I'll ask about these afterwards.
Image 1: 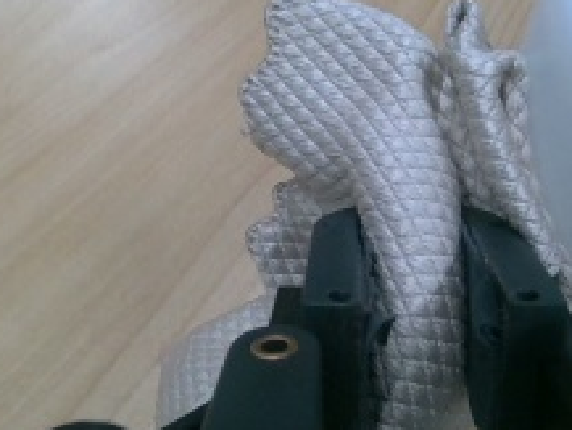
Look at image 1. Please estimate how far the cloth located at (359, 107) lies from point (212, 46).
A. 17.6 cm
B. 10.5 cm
A

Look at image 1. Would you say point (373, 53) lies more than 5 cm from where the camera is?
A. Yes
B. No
A

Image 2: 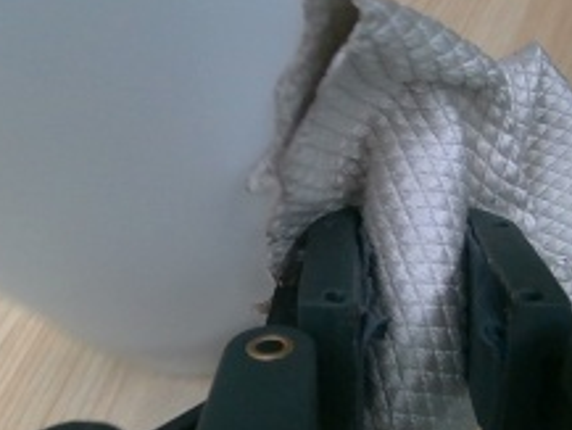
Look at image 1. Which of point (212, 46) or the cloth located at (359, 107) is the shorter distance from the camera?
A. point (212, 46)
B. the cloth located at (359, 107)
B

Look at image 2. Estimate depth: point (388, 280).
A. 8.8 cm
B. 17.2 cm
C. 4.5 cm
A

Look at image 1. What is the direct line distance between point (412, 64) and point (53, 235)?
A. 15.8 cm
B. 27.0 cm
A

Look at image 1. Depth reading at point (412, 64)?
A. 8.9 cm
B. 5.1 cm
A

